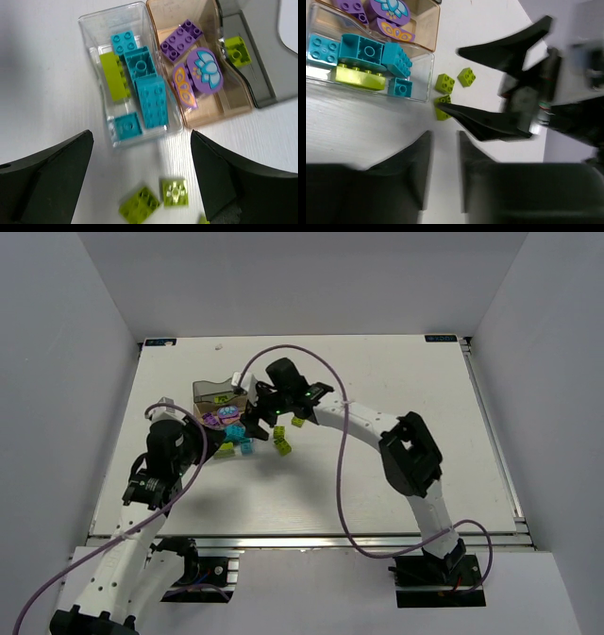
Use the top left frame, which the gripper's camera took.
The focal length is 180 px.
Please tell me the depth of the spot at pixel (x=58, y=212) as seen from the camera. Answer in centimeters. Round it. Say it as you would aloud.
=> Ten centimetres
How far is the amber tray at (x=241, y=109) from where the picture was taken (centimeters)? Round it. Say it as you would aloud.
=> Twenty-one centimetres
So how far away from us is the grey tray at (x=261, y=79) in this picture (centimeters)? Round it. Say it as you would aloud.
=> Twenty-seven centimetres
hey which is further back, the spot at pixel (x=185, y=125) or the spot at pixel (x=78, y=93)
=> The spot at pixel (x=78, y=93)
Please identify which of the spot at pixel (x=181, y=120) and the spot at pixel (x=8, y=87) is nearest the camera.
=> The spot at pixel (x=181, y=120)
